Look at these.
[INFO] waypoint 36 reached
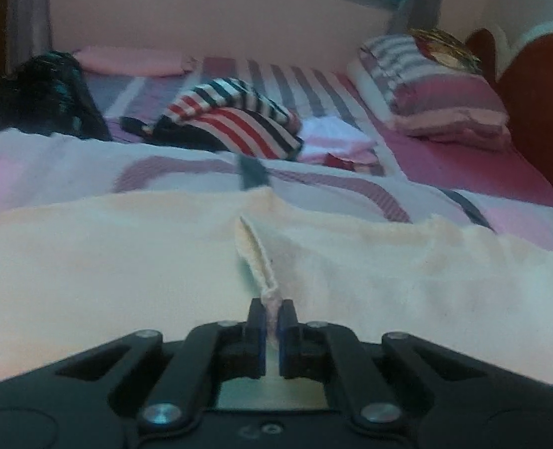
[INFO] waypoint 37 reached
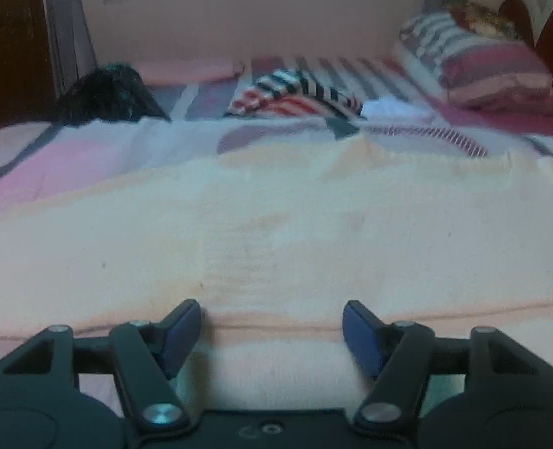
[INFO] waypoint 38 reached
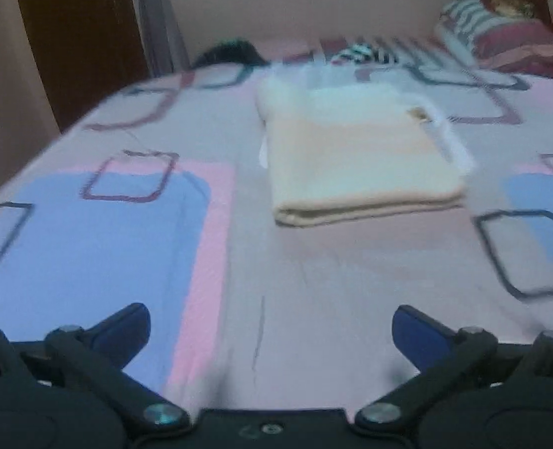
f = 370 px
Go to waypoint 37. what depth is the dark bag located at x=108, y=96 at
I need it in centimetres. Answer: 67.7cm.
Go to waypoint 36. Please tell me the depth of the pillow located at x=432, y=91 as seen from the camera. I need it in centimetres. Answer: 116.4cm.
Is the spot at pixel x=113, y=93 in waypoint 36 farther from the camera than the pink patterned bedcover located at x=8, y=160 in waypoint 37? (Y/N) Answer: Y.
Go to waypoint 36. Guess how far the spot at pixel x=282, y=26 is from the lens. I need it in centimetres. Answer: 157.2cm.
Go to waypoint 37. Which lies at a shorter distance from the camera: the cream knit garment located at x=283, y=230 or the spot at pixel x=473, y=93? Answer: The cream knit garment located at x=283, y=230.
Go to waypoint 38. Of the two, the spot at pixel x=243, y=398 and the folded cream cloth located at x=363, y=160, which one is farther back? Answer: The folded cream cloth located at x=363, y=160.
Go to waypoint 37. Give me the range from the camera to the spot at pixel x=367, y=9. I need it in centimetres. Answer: 155.2cm.
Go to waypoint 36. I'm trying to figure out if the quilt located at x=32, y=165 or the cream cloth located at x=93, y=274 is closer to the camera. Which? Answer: The cream cloth.
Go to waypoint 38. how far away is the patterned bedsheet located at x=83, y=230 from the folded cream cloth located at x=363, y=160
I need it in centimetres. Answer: 24.9cm.
